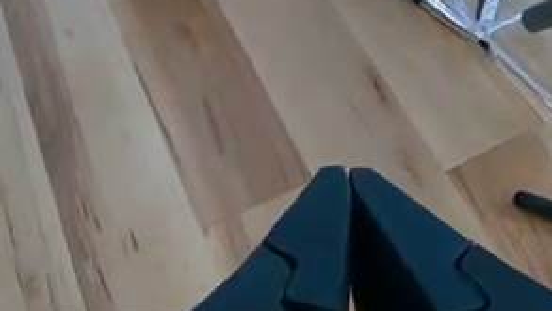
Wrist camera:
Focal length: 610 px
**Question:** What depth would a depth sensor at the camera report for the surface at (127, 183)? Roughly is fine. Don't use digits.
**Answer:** twenty-three centimetres

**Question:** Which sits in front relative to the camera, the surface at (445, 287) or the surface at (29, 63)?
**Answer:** the surface at (445, 287)

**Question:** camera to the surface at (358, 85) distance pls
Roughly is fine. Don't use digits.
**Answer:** twenty-four centimetres

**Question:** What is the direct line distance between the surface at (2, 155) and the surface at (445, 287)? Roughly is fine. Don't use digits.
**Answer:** twenty-one centimetres

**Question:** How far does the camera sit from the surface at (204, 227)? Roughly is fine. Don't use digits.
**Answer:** twenty-two centimetres

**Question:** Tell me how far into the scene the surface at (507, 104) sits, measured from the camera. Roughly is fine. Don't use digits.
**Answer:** twenty-three centimetres

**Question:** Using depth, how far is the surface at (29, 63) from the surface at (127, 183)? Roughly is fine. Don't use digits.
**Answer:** seven centimetres

